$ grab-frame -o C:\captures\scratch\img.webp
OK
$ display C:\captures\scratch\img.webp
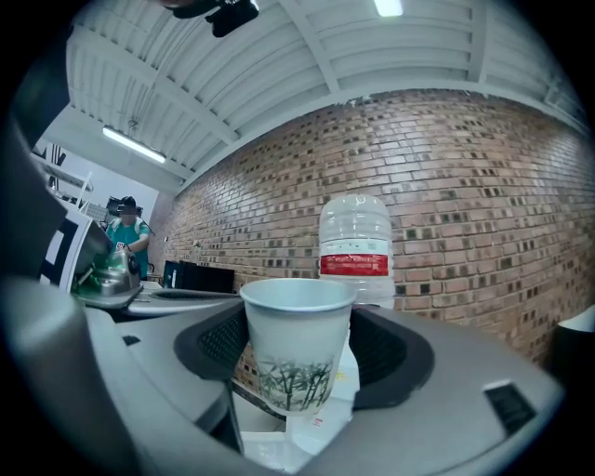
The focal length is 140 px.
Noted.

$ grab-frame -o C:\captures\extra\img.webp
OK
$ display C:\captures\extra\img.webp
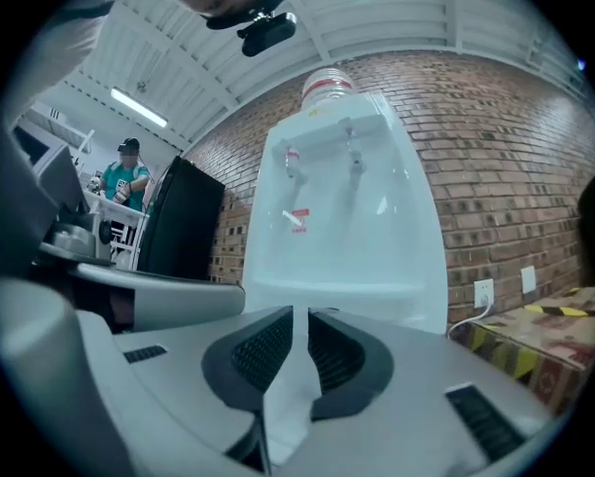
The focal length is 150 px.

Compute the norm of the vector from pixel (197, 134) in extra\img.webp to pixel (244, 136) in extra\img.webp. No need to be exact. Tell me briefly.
Estimated: 2.3 m.
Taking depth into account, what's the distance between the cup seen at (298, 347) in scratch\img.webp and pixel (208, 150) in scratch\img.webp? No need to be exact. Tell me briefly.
Roughly 2.9 m.
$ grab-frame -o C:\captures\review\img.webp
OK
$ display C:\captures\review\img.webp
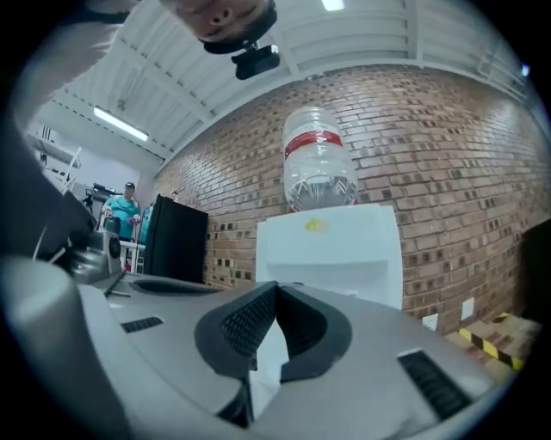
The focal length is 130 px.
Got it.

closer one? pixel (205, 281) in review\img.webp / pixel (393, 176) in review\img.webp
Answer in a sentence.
Pixel (393, 176) in review\img.webp is nearer.
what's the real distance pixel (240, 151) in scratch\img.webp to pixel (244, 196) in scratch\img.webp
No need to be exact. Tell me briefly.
Roughly 0.8 m in a straight line.
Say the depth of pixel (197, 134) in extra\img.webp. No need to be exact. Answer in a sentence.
The depth is 2.3 m.
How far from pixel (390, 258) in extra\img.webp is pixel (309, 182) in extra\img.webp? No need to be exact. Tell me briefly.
approx 0.2 m
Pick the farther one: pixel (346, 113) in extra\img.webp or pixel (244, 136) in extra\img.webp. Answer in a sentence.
That's pixel (244, 136) in extra\img.webp.
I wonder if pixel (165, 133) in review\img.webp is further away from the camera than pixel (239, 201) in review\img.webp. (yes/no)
yes
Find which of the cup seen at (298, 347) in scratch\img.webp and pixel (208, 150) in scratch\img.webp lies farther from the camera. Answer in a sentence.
Pixel (208, 150) in scratch\img.webp is further away.
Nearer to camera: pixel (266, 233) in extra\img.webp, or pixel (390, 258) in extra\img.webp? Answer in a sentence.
I'd say pixel (390, 258) in extra\img.webp.
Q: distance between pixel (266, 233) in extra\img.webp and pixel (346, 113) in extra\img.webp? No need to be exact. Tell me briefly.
Best guess: 0.3 m.
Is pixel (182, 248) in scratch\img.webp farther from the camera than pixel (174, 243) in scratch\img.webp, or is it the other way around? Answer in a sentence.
It's pixel (174, 243) in scratch\img.webp.
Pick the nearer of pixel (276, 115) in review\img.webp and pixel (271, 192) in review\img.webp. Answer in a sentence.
Pixel (271, 192) in review\img.webp is closest.
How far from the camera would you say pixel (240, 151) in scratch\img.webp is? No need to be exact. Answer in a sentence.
Its depth is about 1.5 m.
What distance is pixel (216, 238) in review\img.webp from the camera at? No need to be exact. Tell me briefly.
0.9 m, roughly.
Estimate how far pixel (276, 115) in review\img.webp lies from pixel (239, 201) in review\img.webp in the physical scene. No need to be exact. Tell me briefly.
~0.8 m
